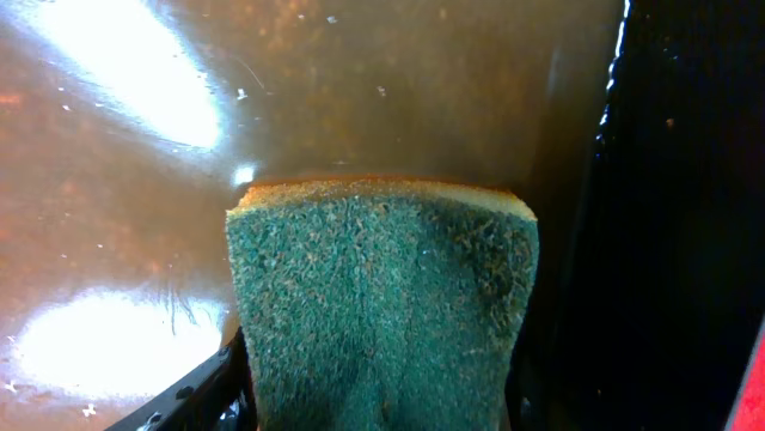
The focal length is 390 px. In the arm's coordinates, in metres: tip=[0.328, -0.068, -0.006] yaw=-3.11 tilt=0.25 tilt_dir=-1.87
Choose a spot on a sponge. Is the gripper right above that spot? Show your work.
Sponge: pixel (383, 313)
Where the gripper would land: (380, 353)
Offset right in the picture ≈ -0.001 m
Offset up in the picture ≈ 0.015 m
Picture right, in the arm's axes = (cos(yaw), sin(yaw)) = (cos(-3.11), sin(-3.11)) = (-1.000, -0.032)
Picture up, in the arm's axes = (-sin(yaw), cos(yaw)) = (0.032, -1.000)
Move = offset right × picture right + offset up × picture up = -0.001 × (-1.000, -0.032) + 0.015 × (0.032, -1.000) = (0.001, -0.015) m
Goal = tip + move = (0.328, -0.068) + (0.001, -0.015) = (0.329, -0.083) m
Distance to move = √(0.001² + (-0.015)²) = 0.015 m
Lined up (within 0.02 m)? 0.015 < 0.02, so yes
